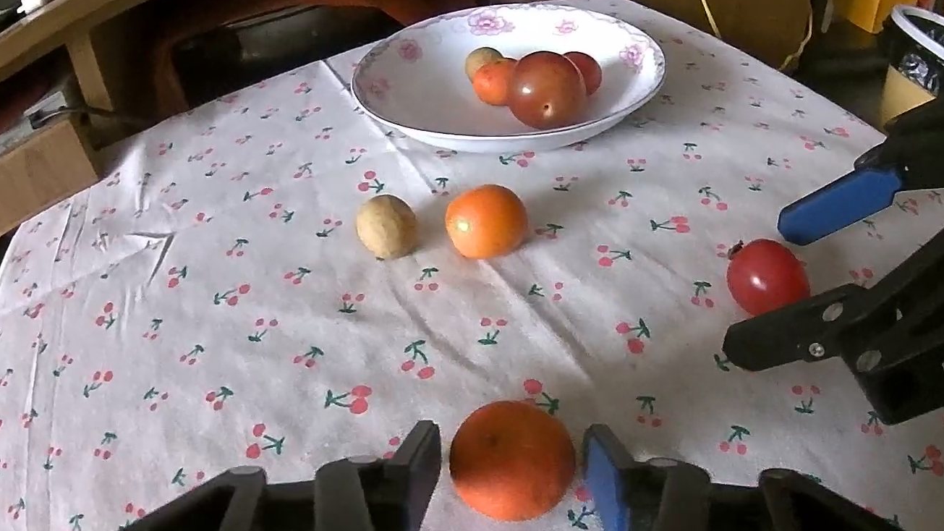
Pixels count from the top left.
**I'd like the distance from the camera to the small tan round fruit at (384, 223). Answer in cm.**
It's roughly 22.0 cm from the lens.

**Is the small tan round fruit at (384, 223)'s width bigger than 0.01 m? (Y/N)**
Y

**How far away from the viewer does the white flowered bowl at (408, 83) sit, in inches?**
The camera is 12.4 in from the white flowered bowl at (408, 83).

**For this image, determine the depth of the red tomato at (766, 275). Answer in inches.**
7.0 in from the camera.

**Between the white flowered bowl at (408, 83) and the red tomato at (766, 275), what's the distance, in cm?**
Around 24.4 cm.

